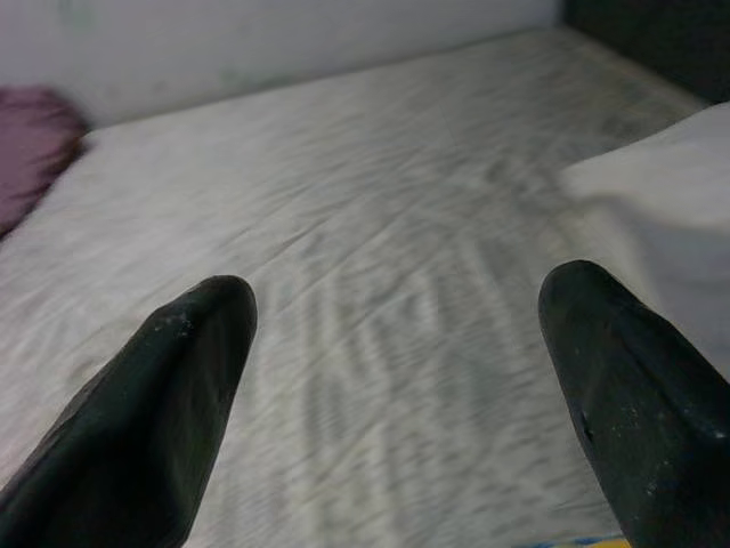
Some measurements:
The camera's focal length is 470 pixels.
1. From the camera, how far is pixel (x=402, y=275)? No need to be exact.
57 cm
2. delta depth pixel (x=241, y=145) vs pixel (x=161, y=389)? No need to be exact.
88 cm
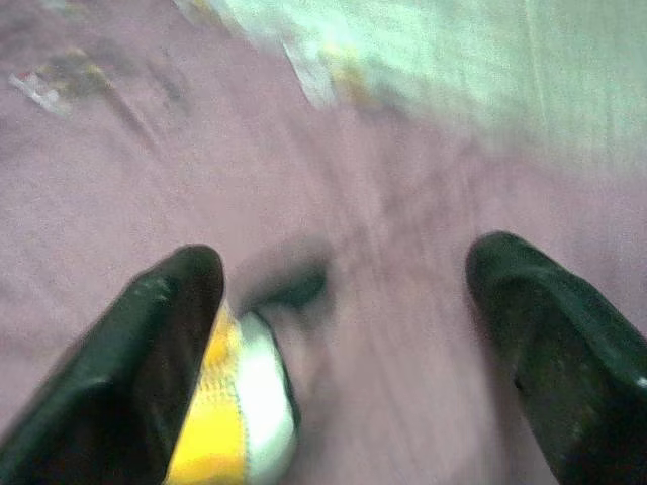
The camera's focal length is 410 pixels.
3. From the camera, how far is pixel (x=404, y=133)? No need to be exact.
19 cm
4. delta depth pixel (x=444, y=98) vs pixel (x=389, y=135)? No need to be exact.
3 cm
